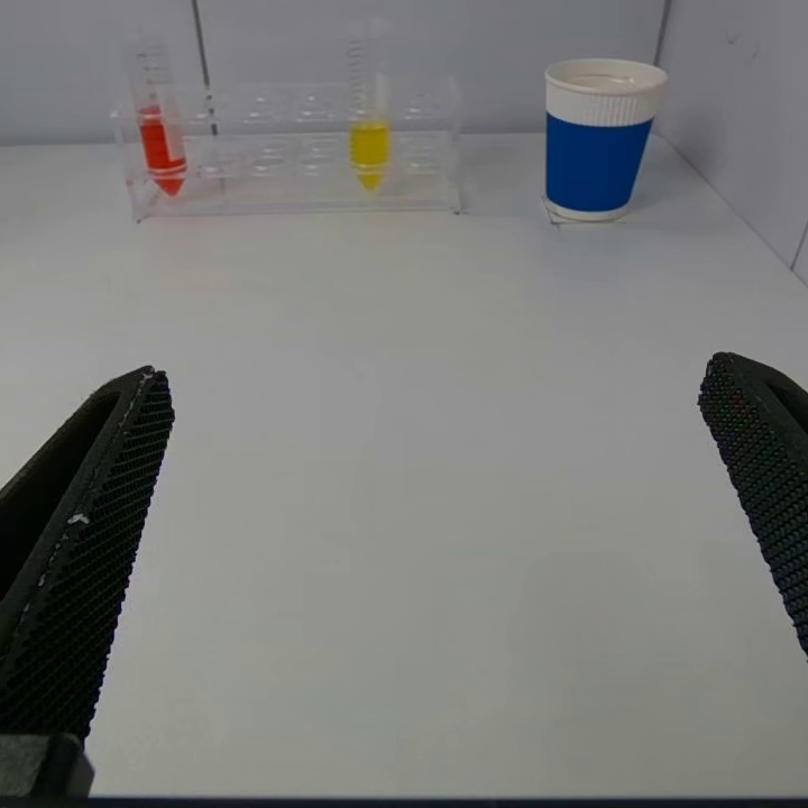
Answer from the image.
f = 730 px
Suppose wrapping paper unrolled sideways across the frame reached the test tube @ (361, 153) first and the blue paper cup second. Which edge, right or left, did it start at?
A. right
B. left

B.

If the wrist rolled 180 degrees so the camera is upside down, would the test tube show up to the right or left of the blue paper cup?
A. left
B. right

B.

